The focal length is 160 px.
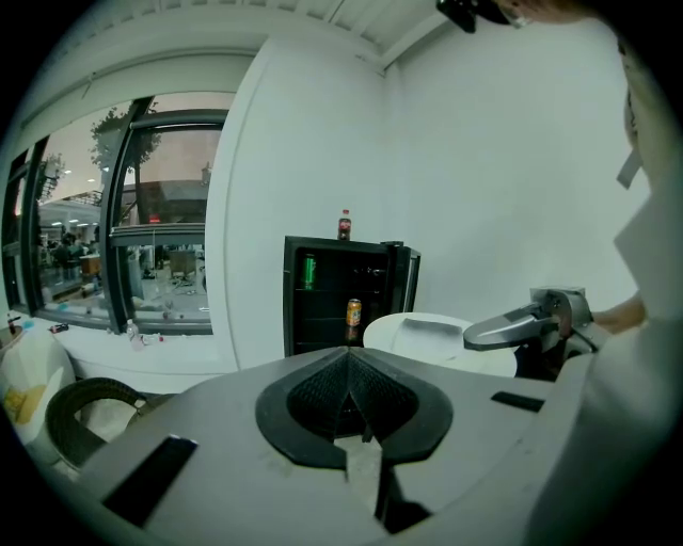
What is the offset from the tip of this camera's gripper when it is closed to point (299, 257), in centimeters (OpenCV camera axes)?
(-15.9, -10.0, 39.4)

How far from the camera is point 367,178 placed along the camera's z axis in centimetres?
84.5

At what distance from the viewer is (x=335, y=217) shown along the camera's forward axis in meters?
0.818

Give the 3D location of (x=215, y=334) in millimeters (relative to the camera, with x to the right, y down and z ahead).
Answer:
(-668, 319, 657)

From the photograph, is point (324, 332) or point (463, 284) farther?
point (324, 332)

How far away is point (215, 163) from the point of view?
53.8 cm

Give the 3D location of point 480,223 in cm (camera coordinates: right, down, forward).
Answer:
(57.3, -20.7, 55.6)

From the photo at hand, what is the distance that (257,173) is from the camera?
2.078ft

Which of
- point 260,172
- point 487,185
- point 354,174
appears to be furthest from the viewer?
point 354,174

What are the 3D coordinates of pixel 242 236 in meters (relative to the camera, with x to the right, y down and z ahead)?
(-0.480, -0.166, 0.664)

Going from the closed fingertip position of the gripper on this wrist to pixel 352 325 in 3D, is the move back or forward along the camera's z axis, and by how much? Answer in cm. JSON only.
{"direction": "forward", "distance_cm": 59.3}

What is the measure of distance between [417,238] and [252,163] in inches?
36.29

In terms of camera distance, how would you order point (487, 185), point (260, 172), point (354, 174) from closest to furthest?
point (487, 185) < point (260, 172) < point (354, 174)

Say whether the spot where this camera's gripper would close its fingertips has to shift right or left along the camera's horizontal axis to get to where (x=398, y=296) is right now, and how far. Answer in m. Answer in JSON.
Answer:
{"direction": "right", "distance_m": 0.164}

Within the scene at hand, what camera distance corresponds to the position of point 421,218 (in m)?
0.804

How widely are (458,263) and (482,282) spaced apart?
137 millimetres

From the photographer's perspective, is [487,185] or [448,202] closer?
[487,185]

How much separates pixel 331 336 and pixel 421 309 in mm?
499

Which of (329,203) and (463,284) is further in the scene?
(329,203)

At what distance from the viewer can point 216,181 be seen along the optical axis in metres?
0.561

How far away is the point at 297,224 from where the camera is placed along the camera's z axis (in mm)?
751

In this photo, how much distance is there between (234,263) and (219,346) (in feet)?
1.475

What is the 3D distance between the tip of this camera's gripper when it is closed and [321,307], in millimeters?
657

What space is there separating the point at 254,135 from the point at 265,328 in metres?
0.985

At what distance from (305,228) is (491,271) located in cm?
85.8

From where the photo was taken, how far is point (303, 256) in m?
0.589

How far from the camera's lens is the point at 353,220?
2.830 feet
